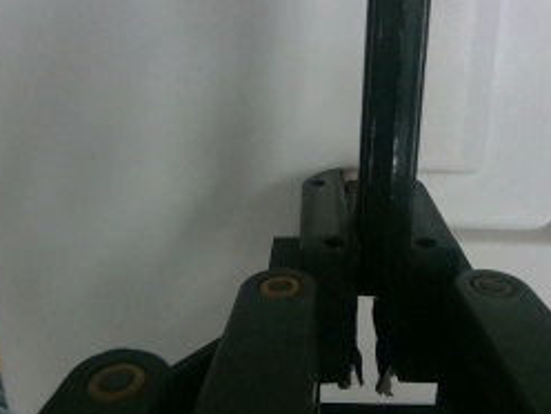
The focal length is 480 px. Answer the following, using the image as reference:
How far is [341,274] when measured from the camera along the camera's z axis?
0.262 ft

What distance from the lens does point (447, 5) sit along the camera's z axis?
14.0 centimetres

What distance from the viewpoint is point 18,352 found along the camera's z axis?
0.554 ft

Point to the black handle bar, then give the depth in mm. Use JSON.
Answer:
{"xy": [394, 96], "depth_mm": 74}

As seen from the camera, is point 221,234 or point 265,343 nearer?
point 265,343

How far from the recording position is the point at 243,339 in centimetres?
6.4

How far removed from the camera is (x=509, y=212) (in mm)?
159

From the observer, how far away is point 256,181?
15.0 centimetres

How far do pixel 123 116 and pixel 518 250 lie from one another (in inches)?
5.30

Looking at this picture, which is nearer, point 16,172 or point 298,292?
point 298,292

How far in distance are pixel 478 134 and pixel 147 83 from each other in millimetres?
102

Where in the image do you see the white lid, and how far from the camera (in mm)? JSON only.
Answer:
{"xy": [176, 130], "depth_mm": 142}

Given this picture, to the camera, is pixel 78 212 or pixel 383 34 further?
pixel 78 212

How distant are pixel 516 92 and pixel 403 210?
0.315 ft

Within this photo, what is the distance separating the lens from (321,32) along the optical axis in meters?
0.131

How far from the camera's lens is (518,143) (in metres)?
0.152

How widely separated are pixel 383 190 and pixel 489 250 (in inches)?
3.97

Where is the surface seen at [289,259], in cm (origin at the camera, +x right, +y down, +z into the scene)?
(0.3, 1.0, 8.9)

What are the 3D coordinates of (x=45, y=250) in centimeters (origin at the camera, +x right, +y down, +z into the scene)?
(-7.0, 1.3, 15.4)
